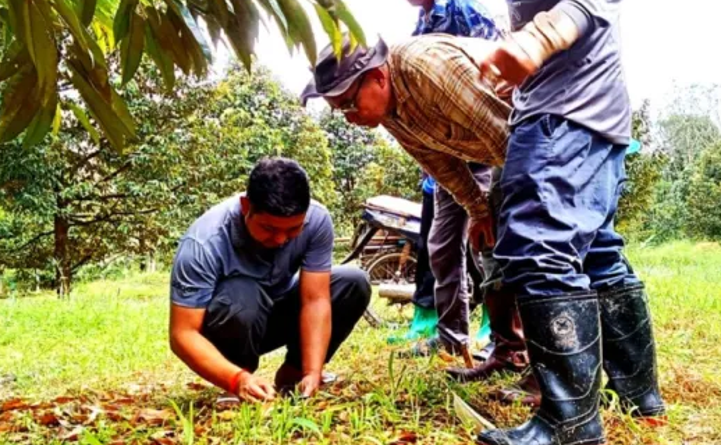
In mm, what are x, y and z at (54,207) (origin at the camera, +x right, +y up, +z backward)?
(-3728, 185, -8603)

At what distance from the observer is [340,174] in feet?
55.4

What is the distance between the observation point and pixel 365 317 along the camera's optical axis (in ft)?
15.9

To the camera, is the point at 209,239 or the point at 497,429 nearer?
the point at 497,429

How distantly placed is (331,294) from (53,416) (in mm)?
859

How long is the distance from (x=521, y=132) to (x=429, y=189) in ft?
5.32

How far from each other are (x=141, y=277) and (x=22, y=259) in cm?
219

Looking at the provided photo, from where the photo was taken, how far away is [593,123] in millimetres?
1397

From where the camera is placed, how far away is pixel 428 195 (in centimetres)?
308

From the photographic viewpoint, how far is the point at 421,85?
1653 mm

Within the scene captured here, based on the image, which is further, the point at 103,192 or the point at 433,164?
the point at 103,192

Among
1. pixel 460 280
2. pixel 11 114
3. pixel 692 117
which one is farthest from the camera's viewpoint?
pixel 692 117

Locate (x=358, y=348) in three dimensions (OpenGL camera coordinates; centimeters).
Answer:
(-1, -60, -327)

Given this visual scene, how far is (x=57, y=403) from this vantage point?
207 cm

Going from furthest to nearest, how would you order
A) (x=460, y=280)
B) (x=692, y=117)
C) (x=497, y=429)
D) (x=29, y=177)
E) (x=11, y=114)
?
(x=692, y=117) → (x=29, y=177) → (x=460, y=280) → (x=497, y=429) → (x=11, y=114)

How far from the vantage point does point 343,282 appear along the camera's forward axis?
2277mm

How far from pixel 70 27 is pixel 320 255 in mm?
1272

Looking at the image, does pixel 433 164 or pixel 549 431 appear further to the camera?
pixel 433 164

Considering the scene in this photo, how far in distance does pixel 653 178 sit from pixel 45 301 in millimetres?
10248

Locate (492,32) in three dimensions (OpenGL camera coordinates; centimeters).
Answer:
(54, 78, -275)

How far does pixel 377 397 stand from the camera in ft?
5.80

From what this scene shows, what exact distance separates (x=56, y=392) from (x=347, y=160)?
14.6m

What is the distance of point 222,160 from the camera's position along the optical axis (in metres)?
9.55
